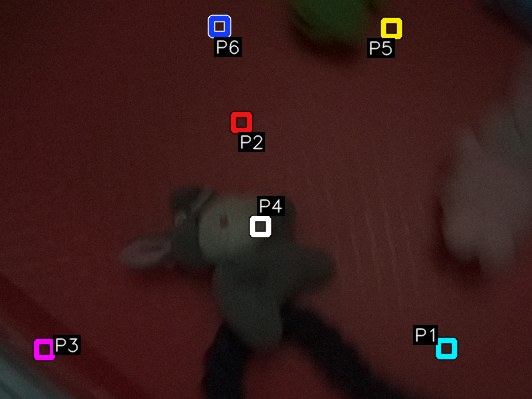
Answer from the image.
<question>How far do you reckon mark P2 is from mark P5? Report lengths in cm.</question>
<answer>9.4 cm.</answer>
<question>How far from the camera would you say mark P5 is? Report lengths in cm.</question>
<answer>30.7 cm.</answer>
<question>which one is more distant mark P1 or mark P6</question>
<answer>Mark P6.</answer>
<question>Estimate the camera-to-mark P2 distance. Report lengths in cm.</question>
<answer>30.0 cm.</answer>
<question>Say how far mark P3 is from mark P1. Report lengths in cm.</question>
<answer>18.9 cm.</answer>
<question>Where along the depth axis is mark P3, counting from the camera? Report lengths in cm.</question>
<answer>26.6 cm.</answer>
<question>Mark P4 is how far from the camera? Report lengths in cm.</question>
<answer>24.9 cm.</answer>
